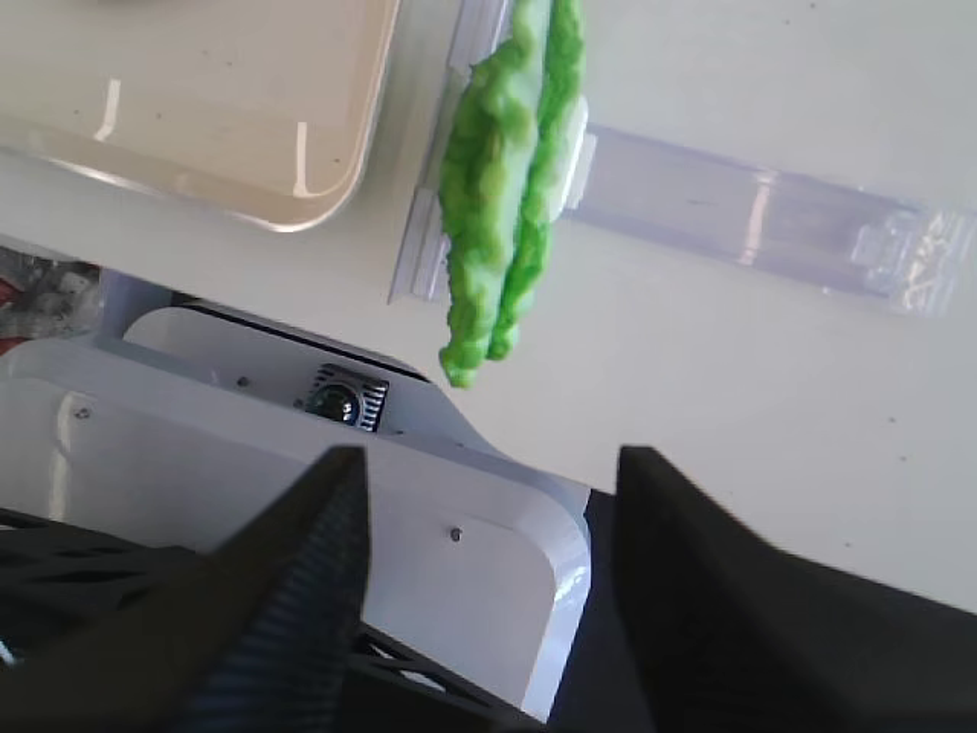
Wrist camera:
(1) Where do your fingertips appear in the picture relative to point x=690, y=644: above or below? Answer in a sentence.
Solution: In the picture, the fingertips are above point x=690, y=644.
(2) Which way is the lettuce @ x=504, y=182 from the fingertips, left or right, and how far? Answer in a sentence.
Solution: I need to move sideways to line up with the lettuce @ x=504, y=182, and the move is 3 mm right.
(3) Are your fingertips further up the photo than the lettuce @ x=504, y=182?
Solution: No.
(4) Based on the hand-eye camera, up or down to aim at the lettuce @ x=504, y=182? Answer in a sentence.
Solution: In the gripper's camera frame, the direction toward the lettuce @ x=504, y=182 is up.
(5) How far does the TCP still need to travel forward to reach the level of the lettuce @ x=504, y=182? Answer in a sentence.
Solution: The remaining forward travel before the fingers are even with the lettuce @ x=504, y=182 is 46 mm.
